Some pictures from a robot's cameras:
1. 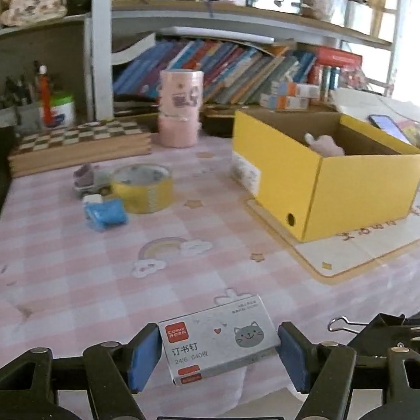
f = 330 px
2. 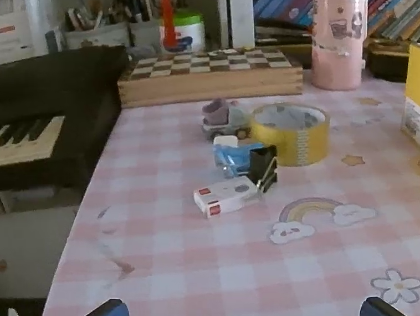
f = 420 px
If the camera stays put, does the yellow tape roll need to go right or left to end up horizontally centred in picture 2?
Left

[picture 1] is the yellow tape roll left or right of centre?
Left

